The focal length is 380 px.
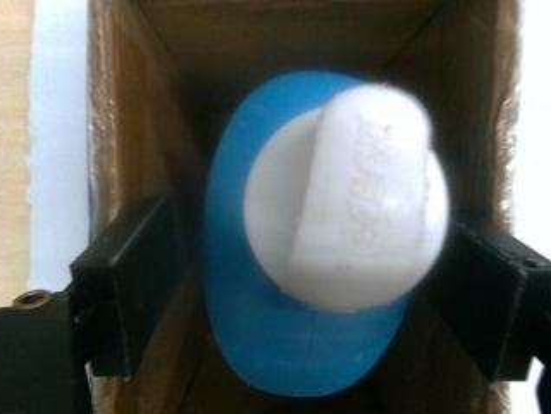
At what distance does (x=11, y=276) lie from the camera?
0.269 metres

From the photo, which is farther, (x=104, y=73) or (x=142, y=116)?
(x=142, y=116)

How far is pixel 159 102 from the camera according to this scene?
0.411ft

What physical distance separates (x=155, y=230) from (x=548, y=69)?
0.287 m

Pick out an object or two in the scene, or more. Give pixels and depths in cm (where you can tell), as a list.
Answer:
- box [150,85]: 11.6 cm
- white cap [348,207]

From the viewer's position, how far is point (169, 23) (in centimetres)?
11.7

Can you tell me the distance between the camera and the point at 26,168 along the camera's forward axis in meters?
0.264

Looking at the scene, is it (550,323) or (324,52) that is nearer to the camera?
(550,323)

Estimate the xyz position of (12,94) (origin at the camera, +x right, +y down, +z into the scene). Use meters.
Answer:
(-0.195, -0.084, 0.267)

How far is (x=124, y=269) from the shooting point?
0.217 feet

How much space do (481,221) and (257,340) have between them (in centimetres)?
6.1

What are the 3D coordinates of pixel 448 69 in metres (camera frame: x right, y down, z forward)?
(0.050, -0.040, 0.111)

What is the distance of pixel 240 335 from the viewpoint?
0.318 feet

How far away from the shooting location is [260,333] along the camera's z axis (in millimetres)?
98

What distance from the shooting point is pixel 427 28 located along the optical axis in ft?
0.403

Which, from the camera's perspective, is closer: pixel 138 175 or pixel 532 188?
pixel 138 175

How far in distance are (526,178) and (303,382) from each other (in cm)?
23.1

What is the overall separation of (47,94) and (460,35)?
26.7cm
